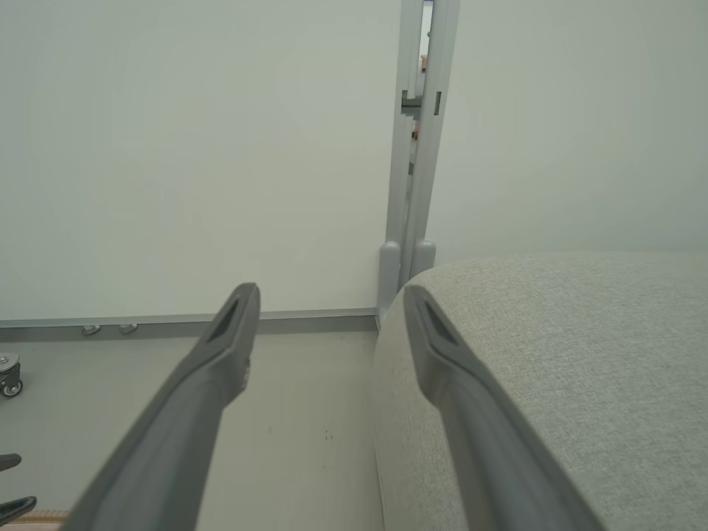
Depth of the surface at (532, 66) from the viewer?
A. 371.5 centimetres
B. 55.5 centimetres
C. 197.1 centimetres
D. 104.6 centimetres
B. 55.5 centimetres
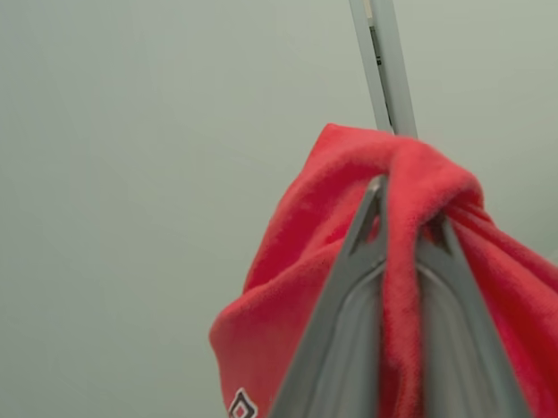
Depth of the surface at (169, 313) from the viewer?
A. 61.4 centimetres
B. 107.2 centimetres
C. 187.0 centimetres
A. 61.4 centimetres
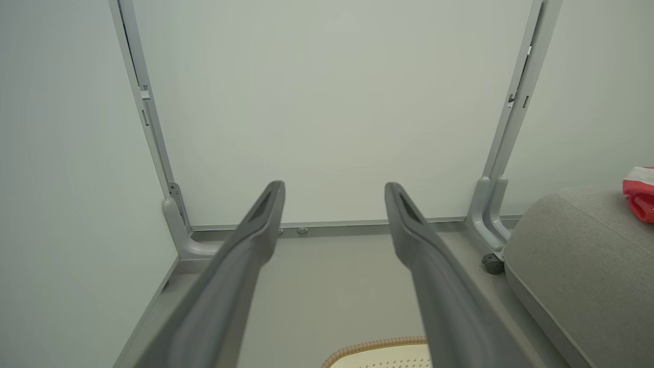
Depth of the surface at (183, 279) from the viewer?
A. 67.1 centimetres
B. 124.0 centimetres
A. 67.1 centimetres
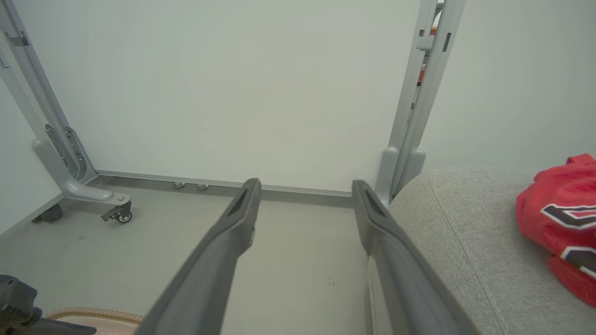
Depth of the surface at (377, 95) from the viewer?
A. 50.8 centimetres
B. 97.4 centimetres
A. 50.8 centimetres
